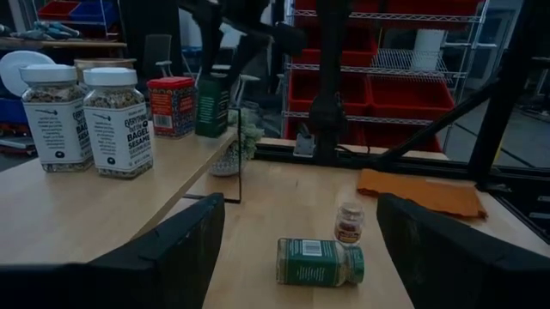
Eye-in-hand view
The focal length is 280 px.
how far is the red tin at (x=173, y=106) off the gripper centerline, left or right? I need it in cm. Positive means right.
-15.6
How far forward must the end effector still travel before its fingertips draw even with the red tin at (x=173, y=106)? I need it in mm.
290
